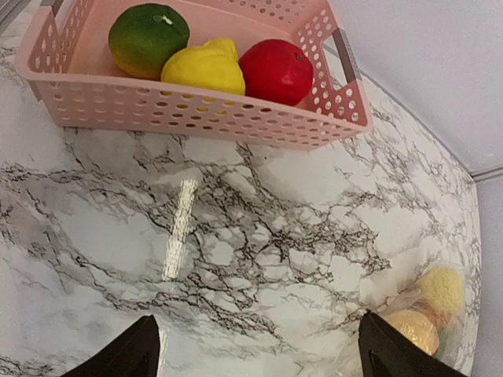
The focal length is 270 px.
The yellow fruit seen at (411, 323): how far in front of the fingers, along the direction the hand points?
Around 10.8 centimeters.
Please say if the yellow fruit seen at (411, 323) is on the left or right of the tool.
Right.
